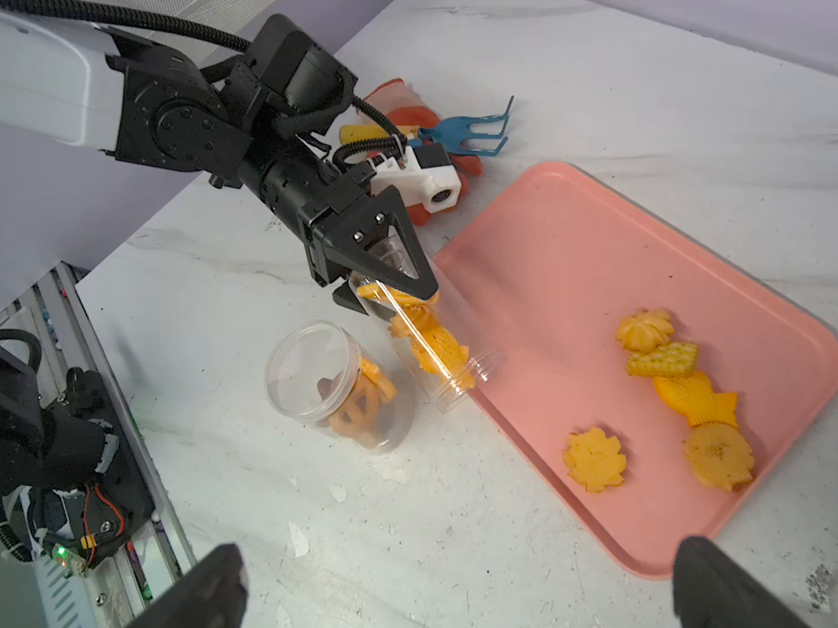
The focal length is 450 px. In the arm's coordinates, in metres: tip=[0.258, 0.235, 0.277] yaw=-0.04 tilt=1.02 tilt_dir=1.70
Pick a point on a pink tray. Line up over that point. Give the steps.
Pink tray: at (563, 257)
Spot straight below the gripper: (552, 586)
Gap right in the image ≈ 0.035 m
Gap up in the image ≈ 0.249 m
Image right, in the arm's axes = (cos(yaw), sin(yaw)) = (cos(-0.04), sin(-0.04)) = (0.999, -0.040)
Image up, in the arm's axes = (-sin(yaw), cos(yaw)) = (0.040, 0.999)
Move = gap right · image right + gap up · image up = 0.035 · (0.999, -0.040) + 0.249 · (0.040, 0.999) = (0.045, 0.247) m
New position = tip + move = (0.258, 0.235) + (0.045, 0.247) = (0.303, 0.482) m
Distance to move = √(0.045² + 0.247²) = 0.251 m
Lined up before moving (within 0.02 m)? 0.251 ≥ 0.02, so no
